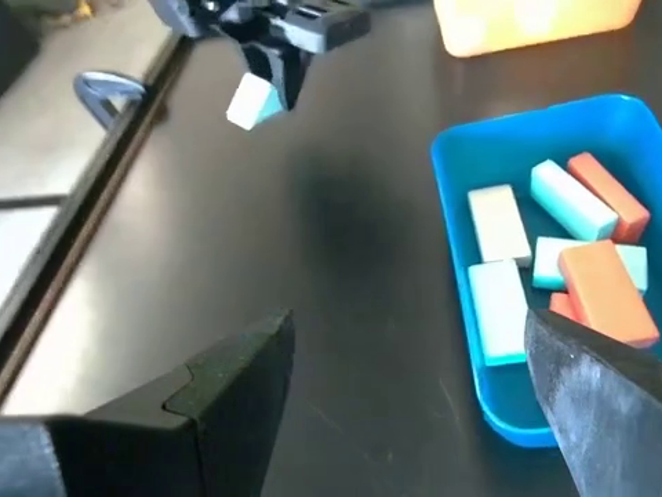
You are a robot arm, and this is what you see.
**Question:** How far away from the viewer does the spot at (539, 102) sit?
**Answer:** 35.8 centimeters.

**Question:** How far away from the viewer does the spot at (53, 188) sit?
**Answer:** 216.8 centimeters.

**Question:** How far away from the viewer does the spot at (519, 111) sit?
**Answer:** 36.0 centimeters.

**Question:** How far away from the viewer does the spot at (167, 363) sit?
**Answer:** 32.2 centimeters.

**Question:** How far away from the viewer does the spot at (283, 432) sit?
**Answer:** 26.6 centimeters.

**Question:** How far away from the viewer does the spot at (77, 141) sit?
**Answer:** 234.3 centimeters.

